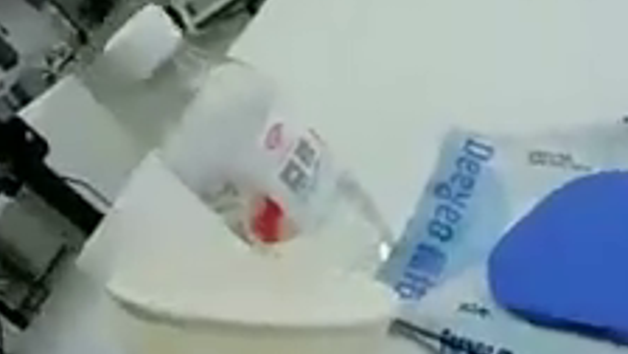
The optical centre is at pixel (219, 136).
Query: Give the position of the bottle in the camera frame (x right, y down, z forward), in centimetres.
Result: [-1.3, -1.1, 24.4]
